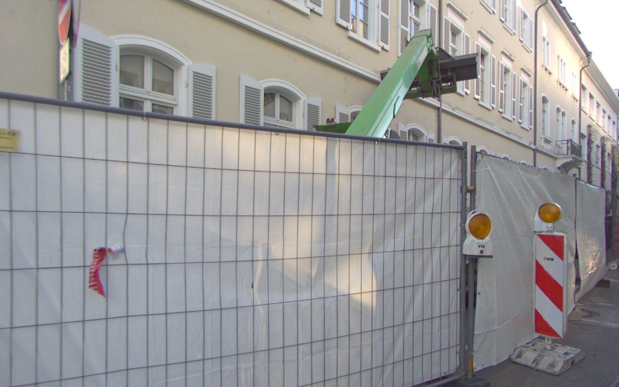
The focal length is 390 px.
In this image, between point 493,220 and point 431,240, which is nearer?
point 431,240

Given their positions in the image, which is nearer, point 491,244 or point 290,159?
point 290,159

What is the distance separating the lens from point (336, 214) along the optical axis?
2.63 m

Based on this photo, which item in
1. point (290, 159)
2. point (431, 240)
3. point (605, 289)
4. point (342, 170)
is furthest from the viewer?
point (605, 289)

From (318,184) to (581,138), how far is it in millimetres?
35232

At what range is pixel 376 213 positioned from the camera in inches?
111

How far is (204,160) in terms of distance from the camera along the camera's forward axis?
2210mm

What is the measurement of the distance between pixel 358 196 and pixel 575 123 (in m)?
32.6

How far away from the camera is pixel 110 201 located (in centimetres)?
200

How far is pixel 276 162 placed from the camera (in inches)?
96.4

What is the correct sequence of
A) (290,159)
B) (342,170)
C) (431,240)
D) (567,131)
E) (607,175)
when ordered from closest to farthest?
(290,159) < (342,170) < (431,240) < (567,131) < (607,175)

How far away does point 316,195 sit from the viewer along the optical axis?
2570mm

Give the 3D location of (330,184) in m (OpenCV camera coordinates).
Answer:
(0.14, -0.06, 2.63)

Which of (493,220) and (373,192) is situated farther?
(493,220)

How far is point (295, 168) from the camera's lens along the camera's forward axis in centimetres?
250

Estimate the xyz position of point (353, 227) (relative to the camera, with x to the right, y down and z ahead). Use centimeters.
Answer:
(30, 23, 271)

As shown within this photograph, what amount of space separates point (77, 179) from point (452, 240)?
2.72m

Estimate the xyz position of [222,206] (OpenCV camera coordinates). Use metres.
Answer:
(-0.52, 0.08, 2.29)

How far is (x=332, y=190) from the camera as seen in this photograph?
2624 mm

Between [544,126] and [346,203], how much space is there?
2441 centimetres

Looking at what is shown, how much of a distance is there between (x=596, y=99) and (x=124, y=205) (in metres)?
45.3

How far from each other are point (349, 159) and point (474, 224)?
1.31 m

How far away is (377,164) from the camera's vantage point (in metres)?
2.80
